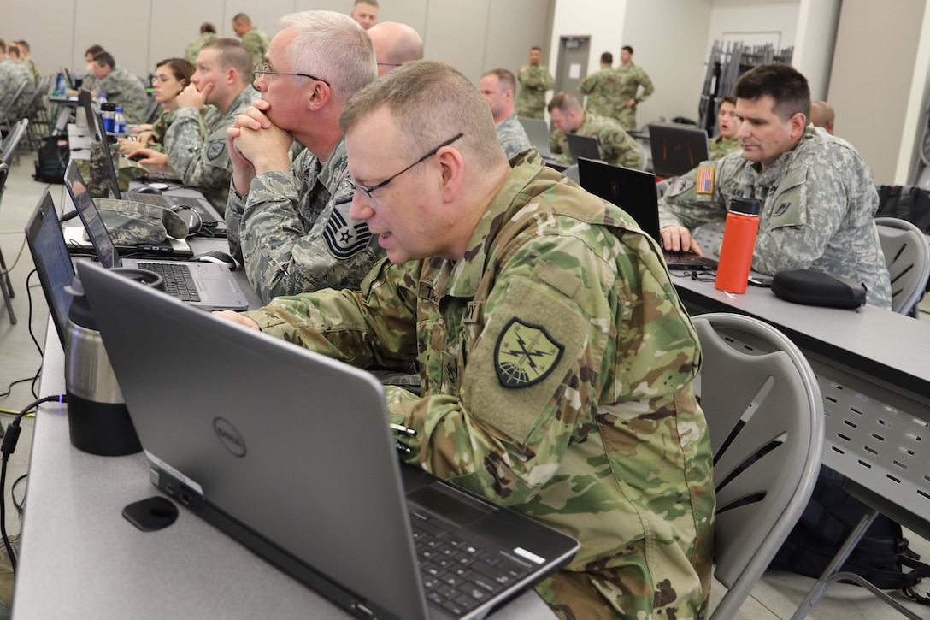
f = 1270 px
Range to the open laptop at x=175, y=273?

6.8 feet

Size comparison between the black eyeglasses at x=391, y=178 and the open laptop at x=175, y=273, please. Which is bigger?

The open laptop

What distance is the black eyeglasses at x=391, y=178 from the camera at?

4.9 feet

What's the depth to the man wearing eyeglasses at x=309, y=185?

7.3 feet

